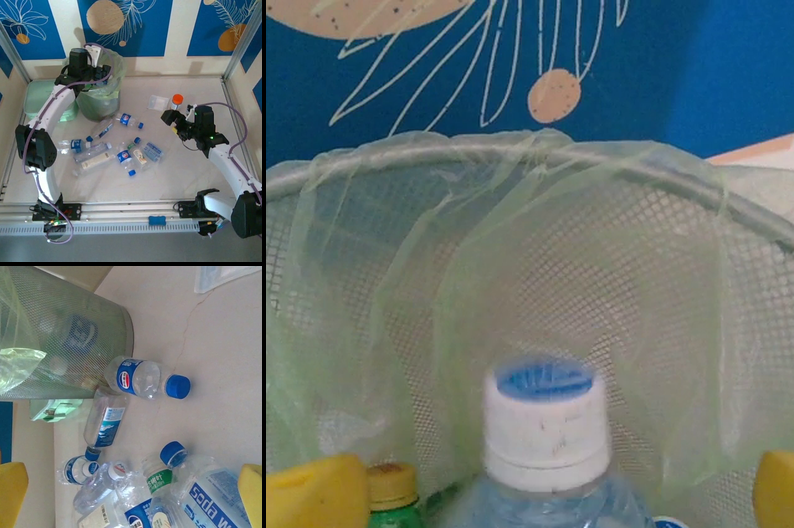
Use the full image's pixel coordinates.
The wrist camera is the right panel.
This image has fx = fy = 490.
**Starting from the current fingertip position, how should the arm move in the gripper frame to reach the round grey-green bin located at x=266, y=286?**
Should be 10.1cm left, 0.3cm up and 8.3cm forward.

